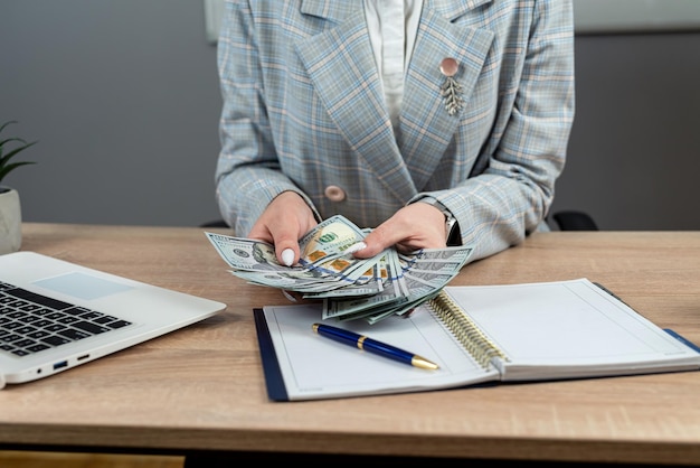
object length the laptop trackpad located at (83,286) - 110 mm.
far object the laptop trackpad located at (83,286) vs the blue notebook cover located at (270,359) - The laptop trackpad.
width across the spiral binding located at (465,330) - 23 mm.
the ballpoint pen located at (372,346) grasp width - 12 mm.
the spiral binding located at (465,330) depth value - 1186 mm.
the ballpoint pen located at (372,346) maximum length - 125 mm.
the ballpoint pen located at (372,346) z distance from camera - 1146 mm.
